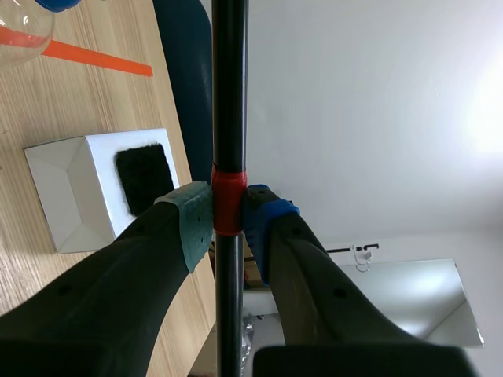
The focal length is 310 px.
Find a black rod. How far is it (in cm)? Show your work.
Pixel: (228, 245)
Edge pixels: (217, 305), (241, 305)
Span in pixels = 241 - 217 = 24 px
True span: about 1.0 cm
Distance from the camera = focal length * true span / span in pixels = 310 * 1.0 / 24 = 12.9 cm
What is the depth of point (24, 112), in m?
0.310
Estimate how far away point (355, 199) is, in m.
2.066
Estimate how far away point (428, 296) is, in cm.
250.6
